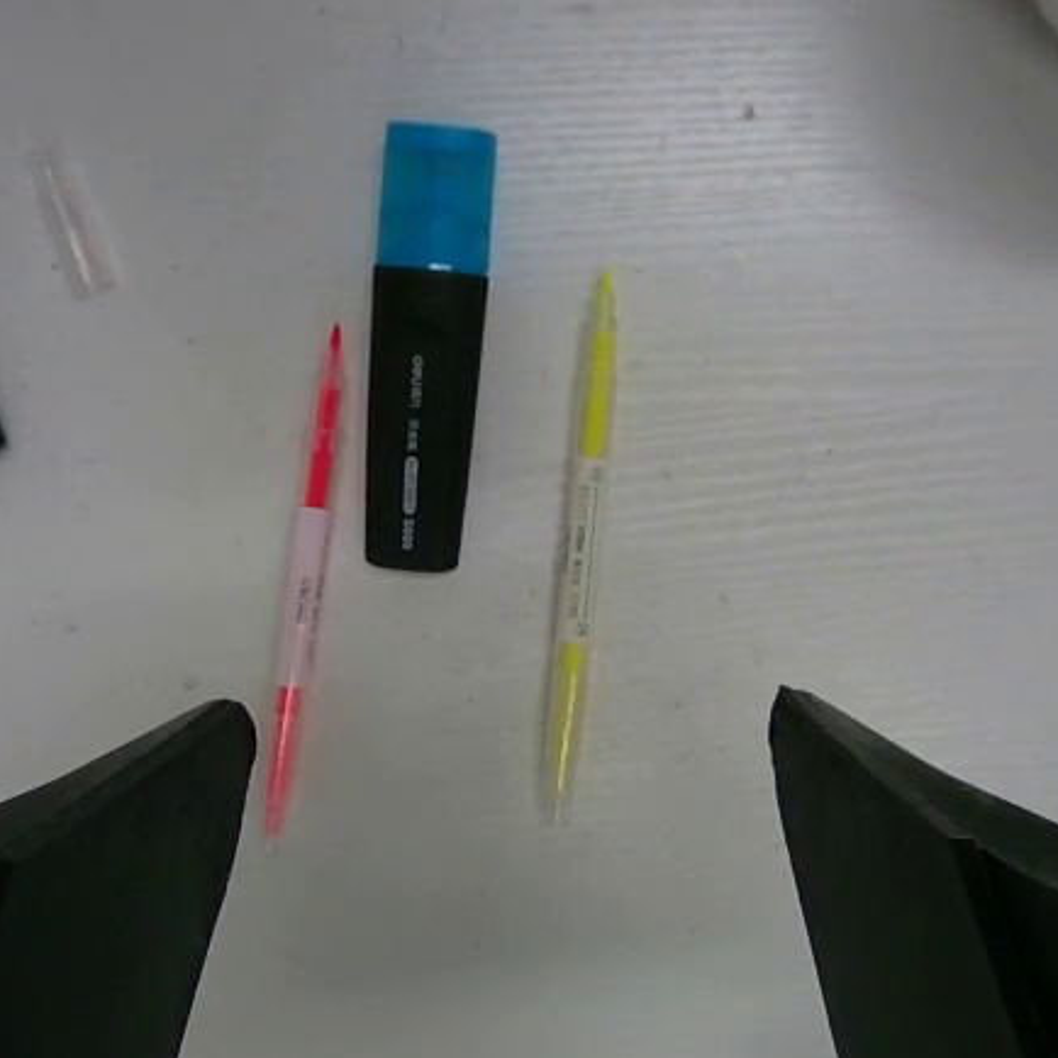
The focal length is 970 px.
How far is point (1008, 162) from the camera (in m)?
0.233
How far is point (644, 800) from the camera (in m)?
0.269
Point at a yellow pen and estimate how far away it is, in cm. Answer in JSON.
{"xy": [596, 420], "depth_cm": 24.6}
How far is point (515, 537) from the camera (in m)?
0.253
